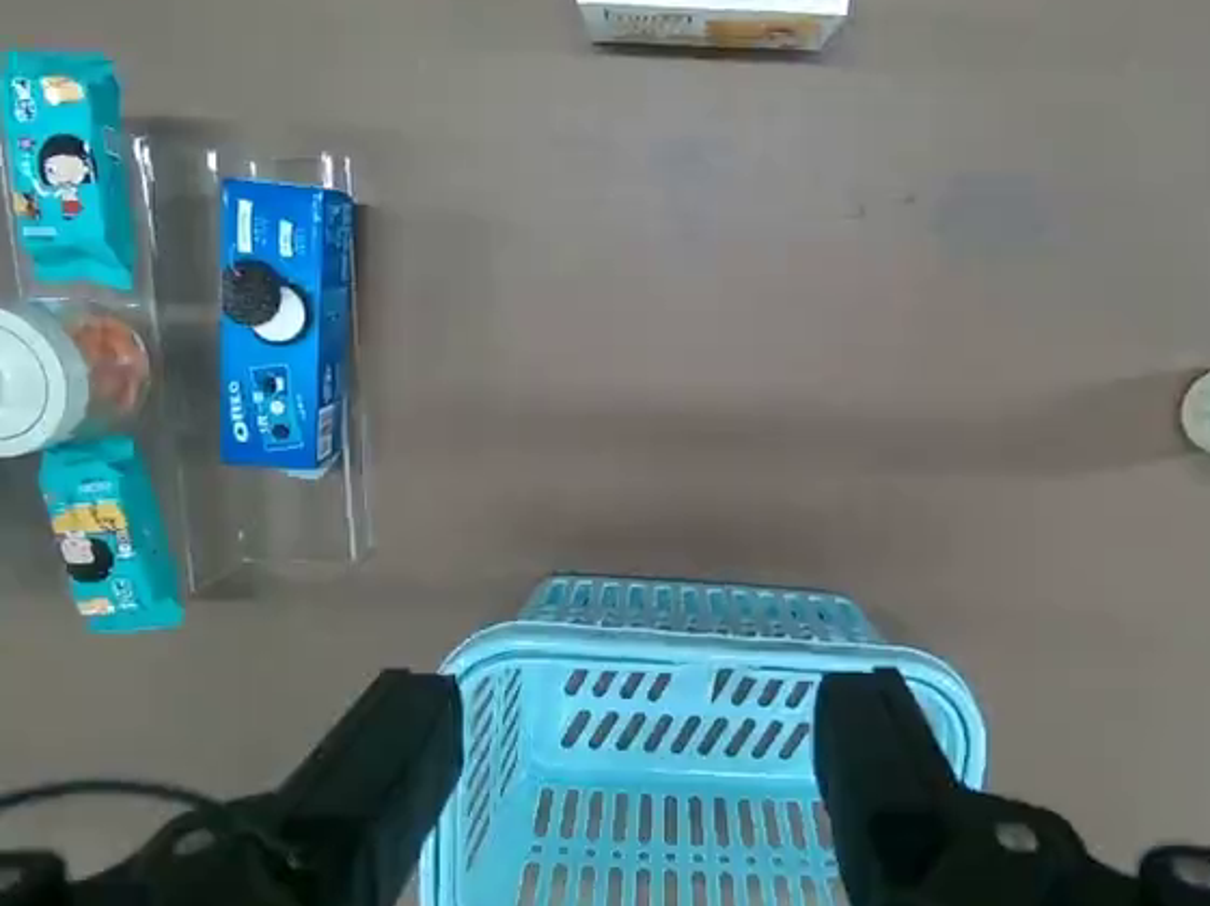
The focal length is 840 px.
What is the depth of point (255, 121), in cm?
56.4
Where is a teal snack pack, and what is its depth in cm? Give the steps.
Location: (65, 143)
Edge pixels: (54, 52), (80, 281)
Apparent size = √((80 − 54)² + (281 − 52)²) = 230 px
Physical size ≈ 12.1 cm
Distance = focal length × physical size ÷ apparent size = 840 × 12.1 ÷ 230 = 44.2 cm
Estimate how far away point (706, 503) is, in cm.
62.8
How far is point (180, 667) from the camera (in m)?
0.639
